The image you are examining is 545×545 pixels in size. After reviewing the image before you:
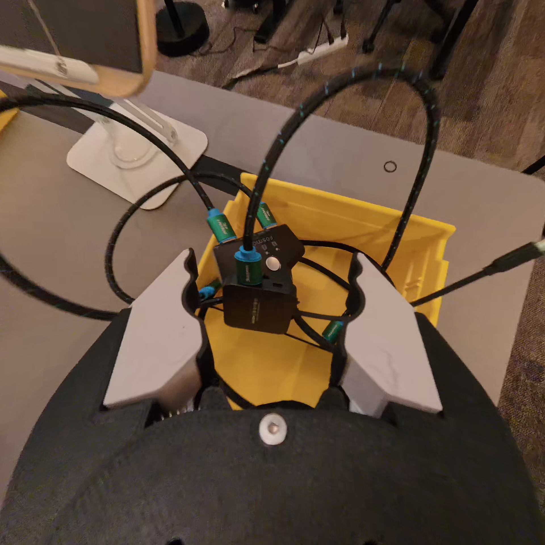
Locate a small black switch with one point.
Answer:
(259,306)

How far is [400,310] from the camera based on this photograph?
0.087 meters

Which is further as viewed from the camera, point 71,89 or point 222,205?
point 71,89

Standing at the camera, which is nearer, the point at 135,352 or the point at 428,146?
the point at 135,352

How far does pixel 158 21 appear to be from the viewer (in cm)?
145.4

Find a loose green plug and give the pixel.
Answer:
(333,330)

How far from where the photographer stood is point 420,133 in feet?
3.768

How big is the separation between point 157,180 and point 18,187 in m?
0.268

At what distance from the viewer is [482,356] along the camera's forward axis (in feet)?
0.871

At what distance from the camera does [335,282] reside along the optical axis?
0.990 feet

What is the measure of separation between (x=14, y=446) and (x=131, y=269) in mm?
263

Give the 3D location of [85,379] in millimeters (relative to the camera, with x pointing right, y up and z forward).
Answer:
(-51, -29, 63)

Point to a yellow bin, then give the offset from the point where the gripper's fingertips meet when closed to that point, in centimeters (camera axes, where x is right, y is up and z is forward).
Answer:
[368,224], offset (10.2, 3.7, 9.2)

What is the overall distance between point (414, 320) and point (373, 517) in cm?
6.1

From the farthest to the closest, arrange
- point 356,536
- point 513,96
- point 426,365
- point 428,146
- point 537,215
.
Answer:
point 513,96
point 537,215
point 428,146
point 426,365
point 356,536

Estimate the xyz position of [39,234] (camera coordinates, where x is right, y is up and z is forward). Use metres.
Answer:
(-0.384, 0.063, 0.377)

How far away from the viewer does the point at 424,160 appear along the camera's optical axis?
0.154m

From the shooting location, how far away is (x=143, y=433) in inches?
1.92

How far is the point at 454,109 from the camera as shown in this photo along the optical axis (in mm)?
1163

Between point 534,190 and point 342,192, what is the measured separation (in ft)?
0.827
